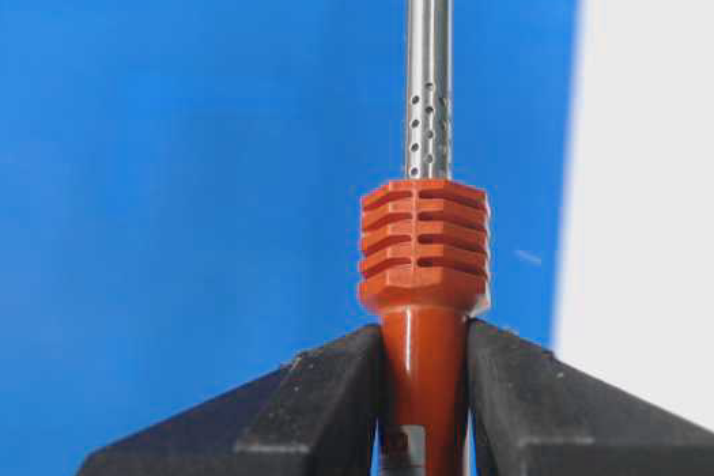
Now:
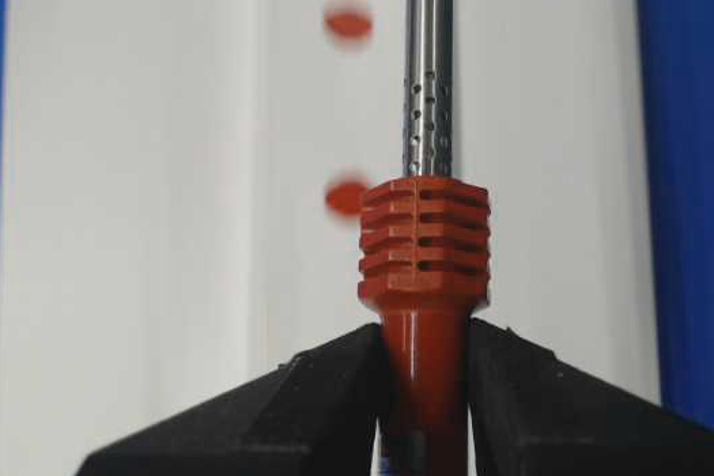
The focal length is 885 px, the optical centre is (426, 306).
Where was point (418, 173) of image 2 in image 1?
moved
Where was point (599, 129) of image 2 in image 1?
out of view
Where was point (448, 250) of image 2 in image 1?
moved
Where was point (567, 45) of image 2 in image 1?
out of view
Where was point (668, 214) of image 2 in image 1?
out of view
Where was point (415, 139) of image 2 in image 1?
moved
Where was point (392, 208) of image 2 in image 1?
moved
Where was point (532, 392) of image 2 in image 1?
on the gripper
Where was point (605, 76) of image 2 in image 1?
out of view
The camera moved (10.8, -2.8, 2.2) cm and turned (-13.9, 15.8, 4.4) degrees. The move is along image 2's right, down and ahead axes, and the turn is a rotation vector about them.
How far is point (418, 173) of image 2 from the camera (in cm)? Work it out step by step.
Same point in image 1: it moved, so can't triangulate
Depth ≈ 15.7 cm
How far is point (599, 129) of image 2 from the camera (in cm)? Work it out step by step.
Same point in image 1: out of view, so can't triangulate
Depth ≈ 32.1 cm
